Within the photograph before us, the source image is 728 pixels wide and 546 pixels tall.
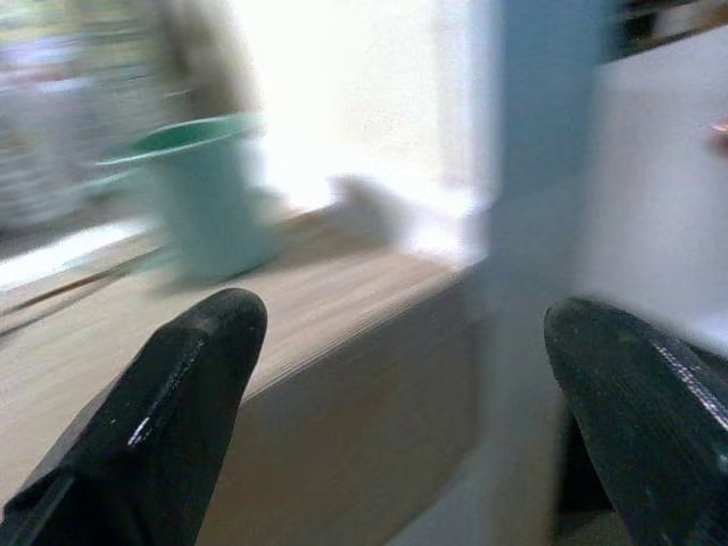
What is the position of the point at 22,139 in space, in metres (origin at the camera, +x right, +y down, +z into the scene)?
(-0.271, -0.102, 0.354)

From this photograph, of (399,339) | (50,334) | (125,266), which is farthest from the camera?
(125,266)

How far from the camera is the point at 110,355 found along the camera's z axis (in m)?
0.22

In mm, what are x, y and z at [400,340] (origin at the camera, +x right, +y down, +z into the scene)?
(14, 32, 208)

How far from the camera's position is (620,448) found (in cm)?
7.4

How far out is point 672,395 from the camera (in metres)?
0.06

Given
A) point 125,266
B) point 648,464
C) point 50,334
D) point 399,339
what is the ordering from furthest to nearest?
1. point 125,266
2. point 50,334
3. point 399,339
4. point 648,464

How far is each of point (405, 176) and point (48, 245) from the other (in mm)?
283

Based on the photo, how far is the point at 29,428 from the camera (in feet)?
0.61

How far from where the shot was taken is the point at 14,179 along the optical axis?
14.56 inches

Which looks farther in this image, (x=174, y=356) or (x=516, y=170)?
(x=516, y=170)

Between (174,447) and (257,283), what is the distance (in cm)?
19.9

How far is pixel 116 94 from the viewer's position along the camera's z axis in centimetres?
40.4

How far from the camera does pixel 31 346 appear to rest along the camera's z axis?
0.24 metres

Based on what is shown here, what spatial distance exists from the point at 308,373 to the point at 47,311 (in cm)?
18.3

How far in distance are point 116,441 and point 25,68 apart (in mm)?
404

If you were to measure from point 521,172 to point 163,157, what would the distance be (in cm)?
18.0

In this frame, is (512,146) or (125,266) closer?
(512,146)

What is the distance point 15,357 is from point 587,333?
266 mm

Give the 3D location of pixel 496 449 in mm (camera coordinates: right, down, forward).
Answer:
(87, 122, 312)

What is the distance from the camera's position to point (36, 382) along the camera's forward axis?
0.21 m

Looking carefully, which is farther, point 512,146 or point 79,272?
point 79,272

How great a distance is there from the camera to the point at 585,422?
0.09 meters
